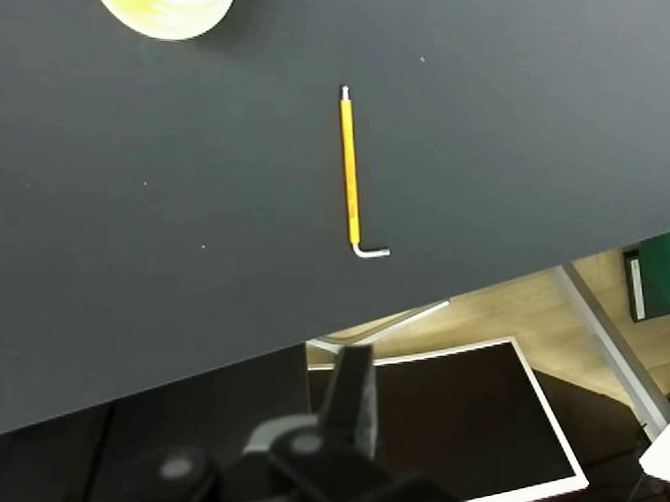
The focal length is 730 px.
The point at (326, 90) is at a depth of 608 mm.
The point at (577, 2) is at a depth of 586 mm.
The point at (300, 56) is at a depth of 596 mm.
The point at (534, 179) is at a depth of 658 mm.
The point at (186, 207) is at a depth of 650 mm.
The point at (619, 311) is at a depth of 1632 mm.
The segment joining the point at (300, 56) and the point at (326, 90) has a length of 33 mm.
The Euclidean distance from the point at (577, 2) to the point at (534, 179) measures 155 mm.
